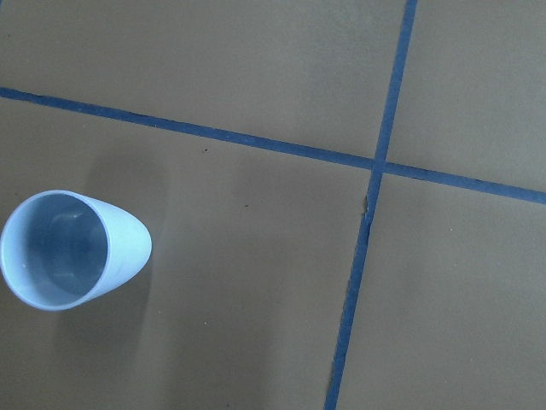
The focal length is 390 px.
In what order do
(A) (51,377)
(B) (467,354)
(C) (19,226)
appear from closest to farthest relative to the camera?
(C) (19,226), (B) (467,354), (A) (51,377)

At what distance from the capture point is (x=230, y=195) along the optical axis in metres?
0.36

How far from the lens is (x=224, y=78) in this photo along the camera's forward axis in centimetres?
37.2

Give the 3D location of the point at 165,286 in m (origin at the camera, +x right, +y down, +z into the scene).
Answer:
(-0.099, 0.075, 0.360)

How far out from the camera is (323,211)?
0.36 m

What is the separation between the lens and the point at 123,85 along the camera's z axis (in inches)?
14.87

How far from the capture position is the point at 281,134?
1.194ft

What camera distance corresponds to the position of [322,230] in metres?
0.35

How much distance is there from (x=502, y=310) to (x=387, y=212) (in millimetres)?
128

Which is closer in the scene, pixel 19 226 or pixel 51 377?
pixel 19 226

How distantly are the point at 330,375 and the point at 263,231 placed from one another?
0.14 metres

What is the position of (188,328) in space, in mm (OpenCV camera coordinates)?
(-77, 112, 355)

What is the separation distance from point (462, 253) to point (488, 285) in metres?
0.04

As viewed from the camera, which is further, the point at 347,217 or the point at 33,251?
the point at 347,217

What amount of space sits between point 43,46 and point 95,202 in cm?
22.1

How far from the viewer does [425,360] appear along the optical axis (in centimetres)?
34.0

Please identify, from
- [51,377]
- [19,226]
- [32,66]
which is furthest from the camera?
[32,66]

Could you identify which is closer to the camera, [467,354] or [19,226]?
[19,226]

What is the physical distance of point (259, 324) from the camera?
35.2 centimetres

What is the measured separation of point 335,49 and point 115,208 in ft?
0.79

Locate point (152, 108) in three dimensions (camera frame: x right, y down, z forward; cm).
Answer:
(-11.5, -9.1, 37.4)

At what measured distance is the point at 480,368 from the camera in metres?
0.34

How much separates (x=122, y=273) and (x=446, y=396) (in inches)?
11.28
